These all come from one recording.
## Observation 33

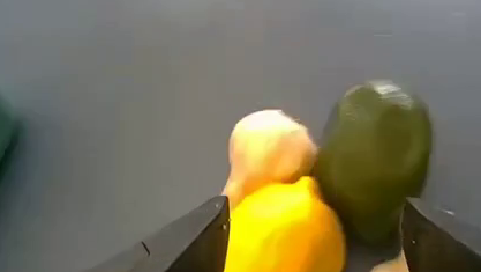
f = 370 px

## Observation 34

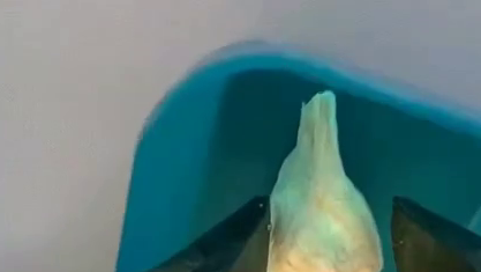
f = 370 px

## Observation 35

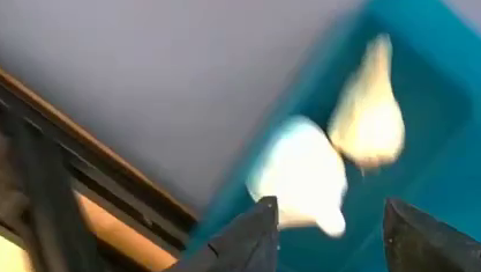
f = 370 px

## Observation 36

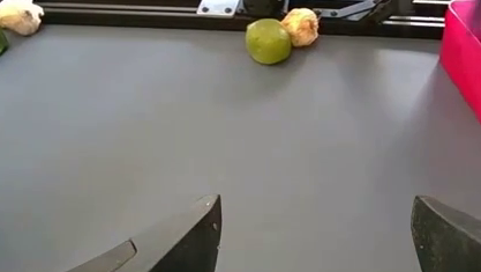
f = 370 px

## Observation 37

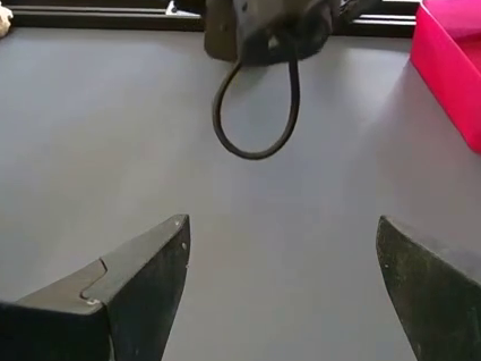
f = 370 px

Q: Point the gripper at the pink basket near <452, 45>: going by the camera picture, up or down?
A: Up.
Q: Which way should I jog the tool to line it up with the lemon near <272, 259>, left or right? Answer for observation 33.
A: Left.
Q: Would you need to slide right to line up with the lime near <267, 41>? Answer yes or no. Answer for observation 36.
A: No.
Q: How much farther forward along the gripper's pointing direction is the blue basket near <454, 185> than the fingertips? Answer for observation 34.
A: Roughly 3.5 centimetres.
